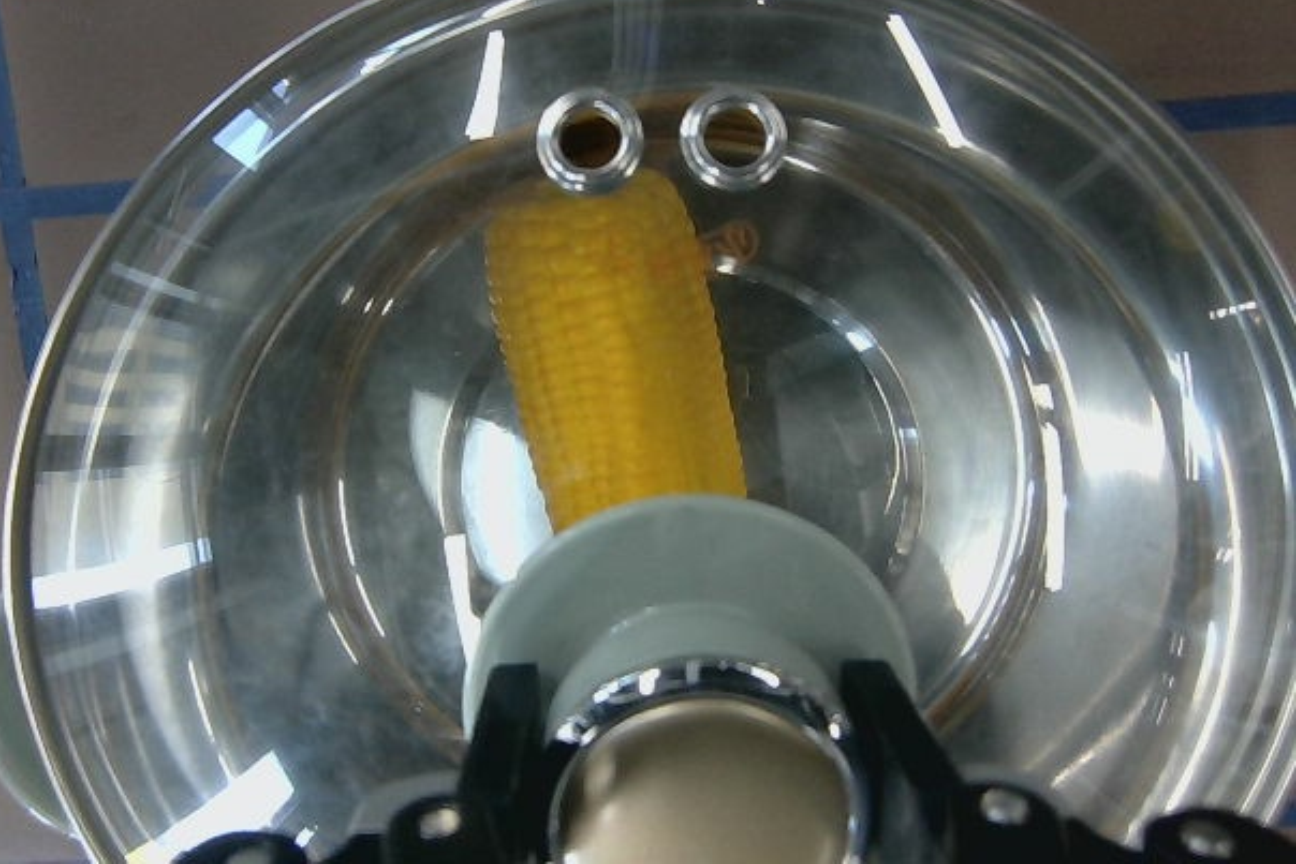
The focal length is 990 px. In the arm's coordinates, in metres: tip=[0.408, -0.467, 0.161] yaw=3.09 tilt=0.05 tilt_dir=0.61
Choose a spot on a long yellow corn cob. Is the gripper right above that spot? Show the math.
Long yellow corn cob: at (606, 329)
Going straight down, the gripper lands at: (689, 715)
Offset right in the picture ≈ -0.016 m
Offset up in the picture ≈ 0.056 m
Picture right, in the arm's axes = (cos(yaw), sin(yaw)) = (cos(3.09), sin(3.09)) = (-0.999, 0.052)
Picture up, in the arm's axes = (-sin(yaw), cos(yaw)) = (-0.052, -0.999)
Move = offset right × picture right + offset up × picture up = -0.016 × (-0.999, 0.052) + 0.056 × (-0.052, -0.999) = (0.013, -0.057) m
Target = tip + move = (0.408, -0.467) + (0.013, -0.057) = (0.421, -0.524) m
Distance to move = √(0.013² + (-0.057)²) = 0.058 m
Lined up (within 0.02 m)? 0.058 ≥ 0.02, so no
